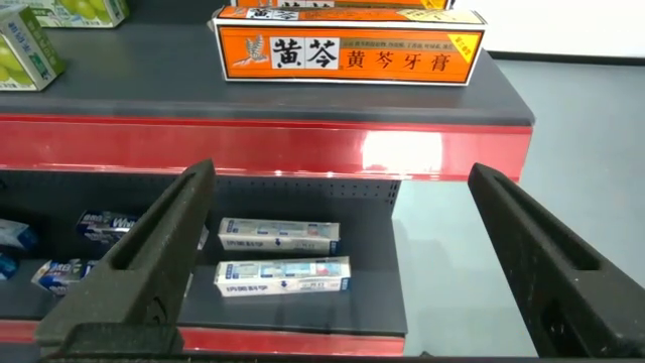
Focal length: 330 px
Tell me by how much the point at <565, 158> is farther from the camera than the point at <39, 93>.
The point at <565, 158> is 183.7 cm farther back.
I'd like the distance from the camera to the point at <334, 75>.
About 25.3 cm from the camera.
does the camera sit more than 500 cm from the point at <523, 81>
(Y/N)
N
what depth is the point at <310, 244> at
About 63.5 cm.
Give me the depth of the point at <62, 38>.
Depth: 32.7 cm.
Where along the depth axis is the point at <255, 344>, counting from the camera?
The depth is 58.3 cm.
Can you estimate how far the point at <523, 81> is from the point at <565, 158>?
My estimate is 82.3 cm.
